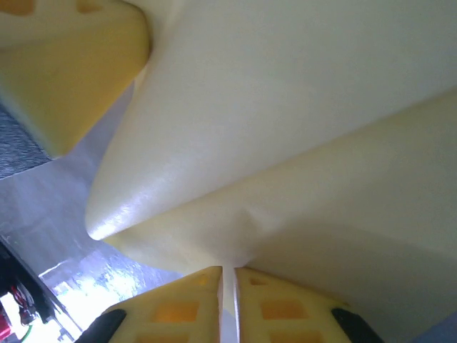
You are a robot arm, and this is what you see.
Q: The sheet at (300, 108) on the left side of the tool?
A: No
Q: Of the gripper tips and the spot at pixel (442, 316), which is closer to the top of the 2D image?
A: The gripper tips
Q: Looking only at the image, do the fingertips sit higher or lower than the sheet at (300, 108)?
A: Lower
